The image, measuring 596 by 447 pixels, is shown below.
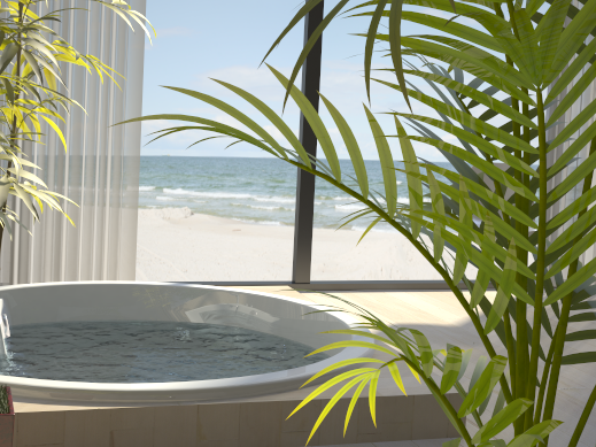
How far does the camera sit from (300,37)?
49.9 ft

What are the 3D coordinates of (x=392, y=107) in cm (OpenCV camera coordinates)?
(144, -177, 1545)

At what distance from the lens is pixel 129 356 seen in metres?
3.47

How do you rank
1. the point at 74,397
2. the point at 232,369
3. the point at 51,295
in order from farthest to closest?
the point at 51,295 > the point at 232,369 > the point at 74,397

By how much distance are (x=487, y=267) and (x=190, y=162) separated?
1421 cm

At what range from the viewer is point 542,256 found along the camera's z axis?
102 cm

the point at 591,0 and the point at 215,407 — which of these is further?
the point at 215,407

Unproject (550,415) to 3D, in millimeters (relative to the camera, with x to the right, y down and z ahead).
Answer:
(303, 229, 1232)

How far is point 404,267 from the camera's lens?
15.7 metres

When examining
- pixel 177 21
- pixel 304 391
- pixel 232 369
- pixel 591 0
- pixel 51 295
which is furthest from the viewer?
pixel 177 21

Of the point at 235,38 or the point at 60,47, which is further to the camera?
the point at 235,38

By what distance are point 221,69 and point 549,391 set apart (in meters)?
14.1

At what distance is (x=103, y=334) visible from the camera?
12.4 feet

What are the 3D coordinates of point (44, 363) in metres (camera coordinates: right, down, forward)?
(-0.82, 0.45, 3.32)

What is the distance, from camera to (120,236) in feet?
15.1

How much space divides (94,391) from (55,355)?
0.92m

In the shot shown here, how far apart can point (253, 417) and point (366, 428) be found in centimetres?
32

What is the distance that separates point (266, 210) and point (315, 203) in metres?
0.75

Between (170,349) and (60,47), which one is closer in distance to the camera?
(60,47)

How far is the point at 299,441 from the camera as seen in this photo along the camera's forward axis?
2.69 m

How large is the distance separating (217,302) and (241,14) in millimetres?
11521

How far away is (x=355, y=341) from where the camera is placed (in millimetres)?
1347

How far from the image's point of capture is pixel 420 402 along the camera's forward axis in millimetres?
2791
